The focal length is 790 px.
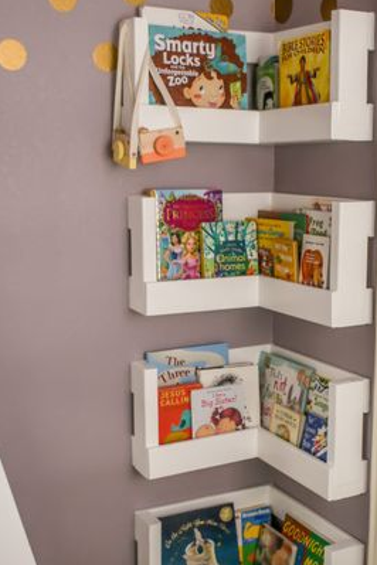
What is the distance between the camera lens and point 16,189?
2.14 meters

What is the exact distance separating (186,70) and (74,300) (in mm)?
710

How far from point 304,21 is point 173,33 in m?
0.40

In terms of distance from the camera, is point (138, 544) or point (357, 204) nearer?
point (357, 204)

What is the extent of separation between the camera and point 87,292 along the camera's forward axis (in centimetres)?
226

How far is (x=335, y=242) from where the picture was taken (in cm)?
200

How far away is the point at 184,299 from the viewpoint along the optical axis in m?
2.21

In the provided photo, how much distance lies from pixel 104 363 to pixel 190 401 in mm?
272

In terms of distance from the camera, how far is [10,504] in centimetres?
168

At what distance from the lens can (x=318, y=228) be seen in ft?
6.82

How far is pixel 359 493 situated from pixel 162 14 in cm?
141

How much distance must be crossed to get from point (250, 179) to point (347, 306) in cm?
60

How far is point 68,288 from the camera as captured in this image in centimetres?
223

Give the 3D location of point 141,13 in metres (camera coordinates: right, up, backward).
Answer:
(-0.13, 0.74, -2.17)

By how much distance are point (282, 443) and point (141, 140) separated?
955 millimetres

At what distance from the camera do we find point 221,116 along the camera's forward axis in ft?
7.25

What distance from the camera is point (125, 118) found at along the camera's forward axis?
213cm

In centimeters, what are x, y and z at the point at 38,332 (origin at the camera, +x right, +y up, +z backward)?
(-41, -14, -222)

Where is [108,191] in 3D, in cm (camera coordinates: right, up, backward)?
(-22, 26, -224)
